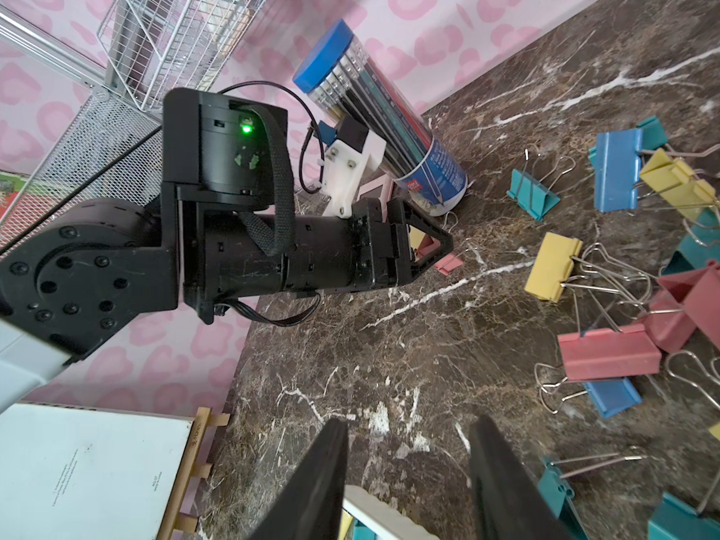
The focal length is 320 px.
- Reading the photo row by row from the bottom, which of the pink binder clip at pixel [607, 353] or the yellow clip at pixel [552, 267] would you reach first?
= the pink binder clip
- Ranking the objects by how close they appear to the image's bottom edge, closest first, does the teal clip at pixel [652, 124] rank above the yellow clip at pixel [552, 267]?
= no
